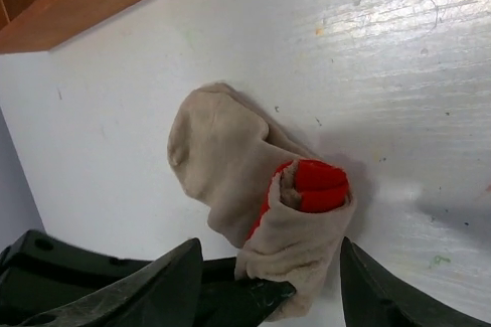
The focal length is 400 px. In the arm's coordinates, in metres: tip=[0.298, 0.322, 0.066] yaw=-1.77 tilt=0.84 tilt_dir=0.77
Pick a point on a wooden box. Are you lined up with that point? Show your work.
Wooden box: pixel (17, 12)
Spot straight below the gripper: (304, 232)
Offset right in the picture ≈ -0.247 m
Offset up in the picture ≈ 0.085 m
Picture right, in the arm's axes = (cos(yaw), sin(yaw)) = (cos(-1.77), sin(-1.77)) = (-0.198, -0.980)
Picture up, in the arm's axes = (-sin(yaw), cos(yaw)) = (0.980, -0.198)
Move = offset right × picture right + offset up × picture up = -0.247 × (-0.198, -0.980) + 0.085 × (0.980, -0.198) = (0.132, 0.225) m
New position = tip + move = (0.298, 0.322) + (0.132, 0.225) = (0.430, 0.547) m
Length of the move = √(0.132² + 0.225²) = 0.261 m
Lined up (within 0.02 m)? 0.261 ≥ 0.02, so no
